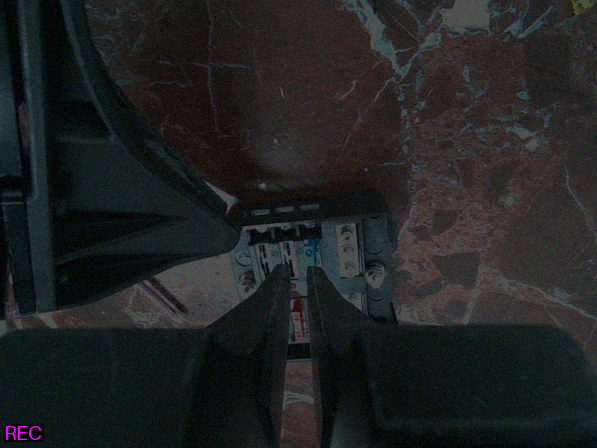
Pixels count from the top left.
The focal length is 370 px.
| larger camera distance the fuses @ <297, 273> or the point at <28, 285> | The fuses @ <297, 273>. |
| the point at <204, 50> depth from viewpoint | 0.170 m. |
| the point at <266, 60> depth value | 0.170 m. |
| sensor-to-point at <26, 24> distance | 0.075 m. |
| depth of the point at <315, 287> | 0.111 m. |
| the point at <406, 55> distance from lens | 0.166 m. |
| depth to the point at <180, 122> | 0.185 m. |
